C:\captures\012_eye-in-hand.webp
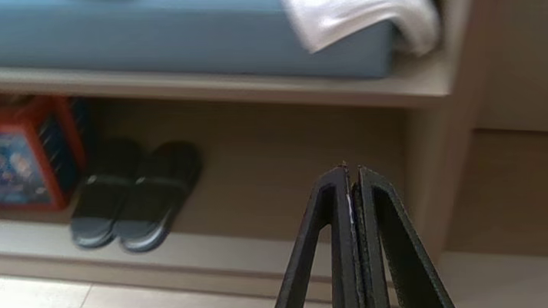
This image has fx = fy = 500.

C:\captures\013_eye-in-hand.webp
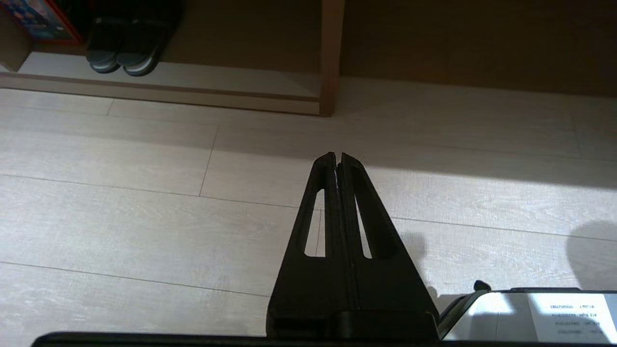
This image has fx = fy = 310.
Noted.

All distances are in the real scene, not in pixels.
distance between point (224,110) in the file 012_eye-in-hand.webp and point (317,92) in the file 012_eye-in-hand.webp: 0.614 m.
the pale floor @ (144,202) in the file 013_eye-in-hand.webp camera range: 0.731 m.
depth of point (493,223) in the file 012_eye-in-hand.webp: 0.960 m.
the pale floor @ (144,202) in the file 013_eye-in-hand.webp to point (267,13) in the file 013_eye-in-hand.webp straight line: 0.586 m.
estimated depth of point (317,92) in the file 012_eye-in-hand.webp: 0.598 m.
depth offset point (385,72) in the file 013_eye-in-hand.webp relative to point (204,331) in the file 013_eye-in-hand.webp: 0.240 m.
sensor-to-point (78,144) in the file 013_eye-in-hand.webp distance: 0.793 m.
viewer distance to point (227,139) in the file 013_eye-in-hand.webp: 0.792 m.
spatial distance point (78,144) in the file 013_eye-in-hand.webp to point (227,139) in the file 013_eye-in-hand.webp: 0.382 m.
